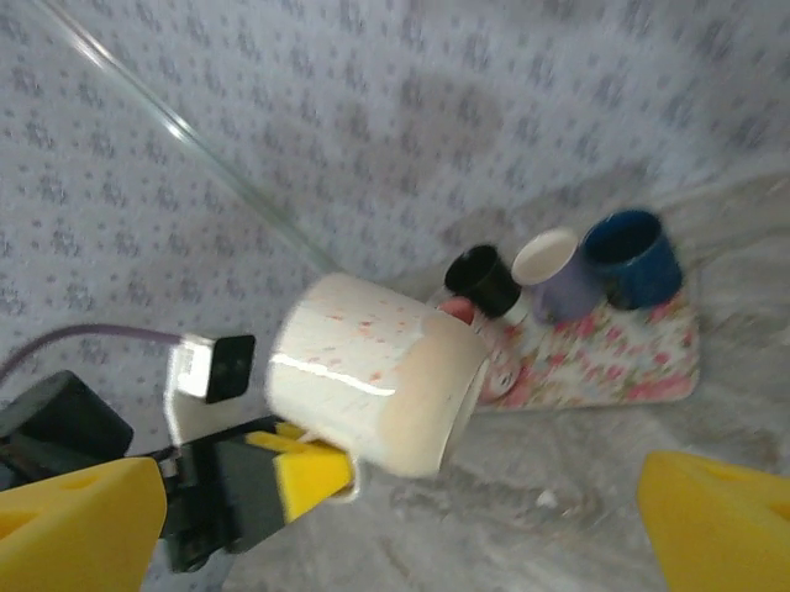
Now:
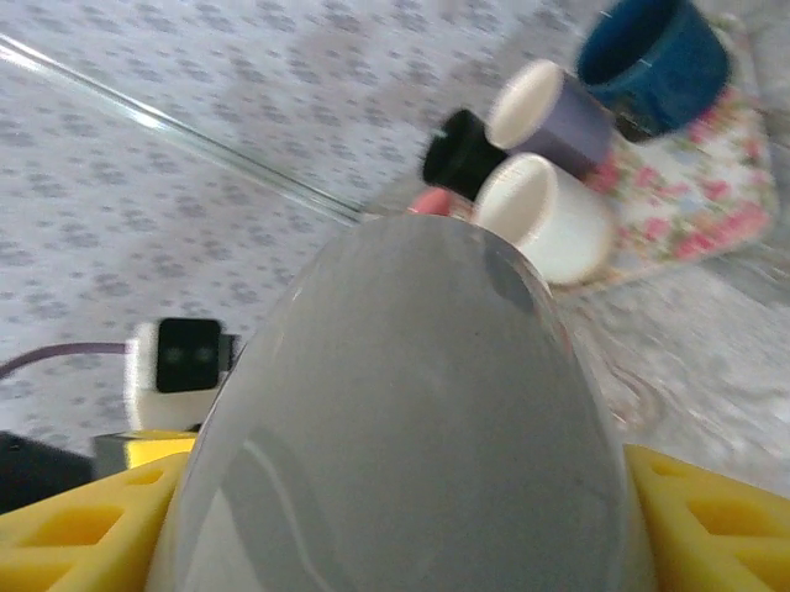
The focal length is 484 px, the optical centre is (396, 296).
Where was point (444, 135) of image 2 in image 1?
[468, 257]
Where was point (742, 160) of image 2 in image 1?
[681, 344]
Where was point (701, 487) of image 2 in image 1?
moved
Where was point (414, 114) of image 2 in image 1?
[438, 229]
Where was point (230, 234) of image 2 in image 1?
[248, 277]
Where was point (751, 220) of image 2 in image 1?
[680, 385]
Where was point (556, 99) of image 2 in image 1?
[566, 262]
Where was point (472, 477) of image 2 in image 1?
moved
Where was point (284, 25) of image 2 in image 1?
[363, 135]
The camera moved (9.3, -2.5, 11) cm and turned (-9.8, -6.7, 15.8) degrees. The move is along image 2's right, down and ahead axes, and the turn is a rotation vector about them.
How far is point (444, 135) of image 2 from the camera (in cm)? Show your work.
Match in image 1: (468, 257)
Lens distortion: small
Without the rotation = (468, 257) rotated by (9.8, 6.7, -15.8) degrees = (504, 143)
Shift in x = 504 − 444 = 60 px
Pixels from centre = 504 − 396 = 108 px
Depth = (focal length × move right − pixels from centre × move ahead) / shift = (484 × 9.3 − 108 × 11) / 60 = (4501.2 − 1188) / 60 = 3313.2 / 60 = 55.2 cm
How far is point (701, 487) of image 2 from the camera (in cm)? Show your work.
Match in image 1: it moved, so can't triangulate
Estimated depth ≈ 7.2 cm
